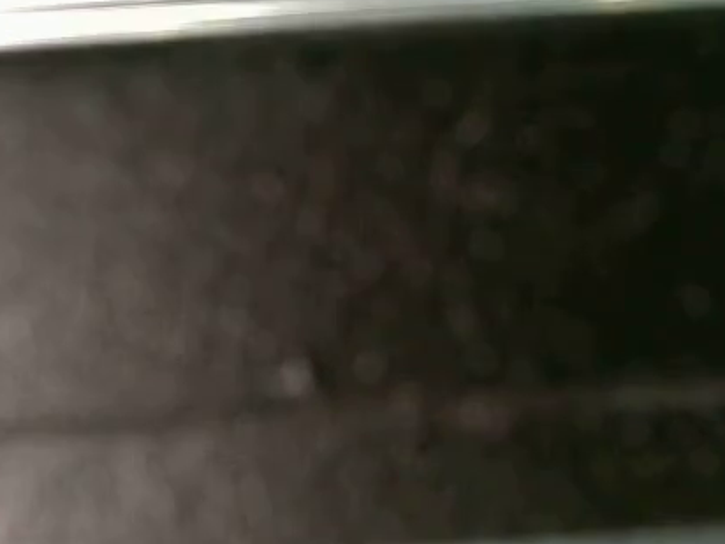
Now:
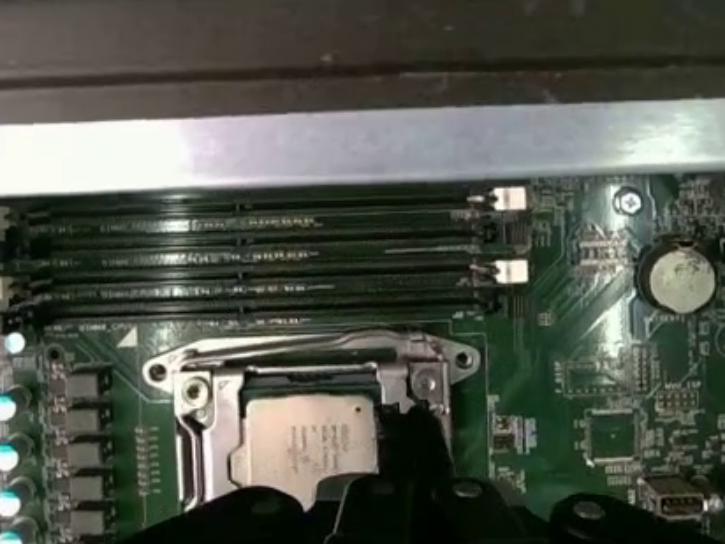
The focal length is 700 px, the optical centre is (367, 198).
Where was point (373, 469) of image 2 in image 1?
out of view
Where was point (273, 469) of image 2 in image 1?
out of view
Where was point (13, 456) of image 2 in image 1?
out of view
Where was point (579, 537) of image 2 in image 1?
out of view
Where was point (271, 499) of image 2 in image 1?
out of view
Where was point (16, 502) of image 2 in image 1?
out of view
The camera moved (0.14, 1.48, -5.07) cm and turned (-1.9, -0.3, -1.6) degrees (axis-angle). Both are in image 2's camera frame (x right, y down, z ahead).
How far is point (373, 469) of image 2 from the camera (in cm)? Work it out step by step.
In image 1: out of view, so can't triangulate
Depth ≈ 20.7 cm
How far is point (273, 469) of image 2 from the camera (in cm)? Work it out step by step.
In image 1: out of view, so can't triangulate
Depth ≈ 20.9 cm
